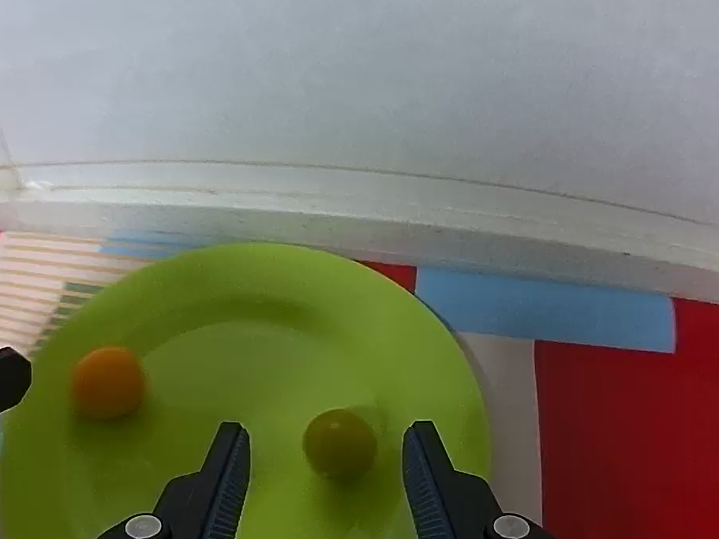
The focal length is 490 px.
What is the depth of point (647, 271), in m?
0.23
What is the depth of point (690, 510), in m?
0.17
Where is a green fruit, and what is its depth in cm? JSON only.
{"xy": [339, 443], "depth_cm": 18.1}
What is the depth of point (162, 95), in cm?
22.9
